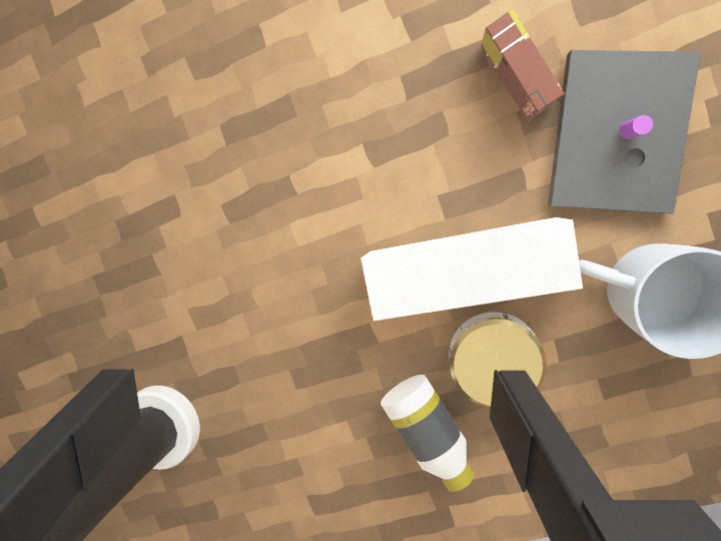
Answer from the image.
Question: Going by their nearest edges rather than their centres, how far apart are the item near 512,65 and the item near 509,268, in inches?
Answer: 4 inches

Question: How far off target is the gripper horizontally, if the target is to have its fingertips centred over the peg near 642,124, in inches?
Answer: 8 inches

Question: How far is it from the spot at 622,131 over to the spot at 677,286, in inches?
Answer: 6 inches

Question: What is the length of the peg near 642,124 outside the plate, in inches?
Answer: 1 inch

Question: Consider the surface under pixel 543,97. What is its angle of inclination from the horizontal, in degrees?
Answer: 0°

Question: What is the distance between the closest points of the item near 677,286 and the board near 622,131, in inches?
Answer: 1 inch

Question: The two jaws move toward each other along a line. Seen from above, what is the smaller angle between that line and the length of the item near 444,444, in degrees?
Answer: 57°

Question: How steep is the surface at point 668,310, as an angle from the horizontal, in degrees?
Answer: 0°

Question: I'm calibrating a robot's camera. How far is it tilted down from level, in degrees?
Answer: 77°

